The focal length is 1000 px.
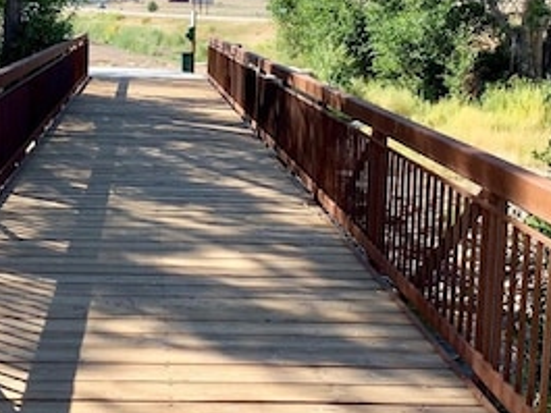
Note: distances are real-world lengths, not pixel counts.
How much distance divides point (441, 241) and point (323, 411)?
1018mm

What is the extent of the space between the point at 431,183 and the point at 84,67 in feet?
44.6

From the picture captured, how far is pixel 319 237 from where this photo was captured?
574cm

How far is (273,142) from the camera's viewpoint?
30.0 feet

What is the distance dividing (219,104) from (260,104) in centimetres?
353

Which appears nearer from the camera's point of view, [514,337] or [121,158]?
[514,337]

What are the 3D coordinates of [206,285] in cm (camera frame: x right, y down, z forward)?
(-33, 37, 473)

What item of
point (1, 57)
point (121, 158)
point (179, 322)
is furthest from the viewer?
point (1, 57)

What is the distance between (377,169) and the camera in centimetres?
488

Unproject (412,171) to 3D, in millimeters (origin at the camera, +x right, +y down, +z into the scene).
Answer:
(593, -158, 4417)

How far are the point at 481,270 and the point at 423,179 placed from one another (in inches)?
32.4

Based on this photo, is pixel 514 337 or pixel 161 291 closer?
pixel 514 337

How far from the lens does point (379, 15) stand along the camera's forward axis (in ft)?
63.4

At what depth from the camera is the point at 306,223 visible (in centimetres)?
614

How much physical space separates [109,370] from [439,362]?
4.01ft

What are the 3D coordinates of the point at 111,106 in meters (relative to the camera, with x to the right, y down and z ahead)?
(-2.17, -1.31, 12.99)

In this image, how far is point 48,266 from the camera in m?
4.92

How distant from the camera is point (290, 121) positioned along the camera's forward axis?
7.98 metres

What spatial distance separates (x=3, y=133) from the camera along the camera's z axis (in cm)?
692

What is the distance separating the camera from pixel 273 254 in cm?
536

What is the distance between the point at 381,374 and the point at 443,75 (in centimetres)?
1548

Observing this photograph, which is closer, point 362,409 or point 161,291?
point 362,409

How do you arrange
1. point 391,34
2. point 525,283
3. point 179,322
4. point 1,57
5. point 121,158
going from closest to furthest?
1. point 525,283
2. point 179,322
3. point 121,158
4. point 1,57
5. point 391,34
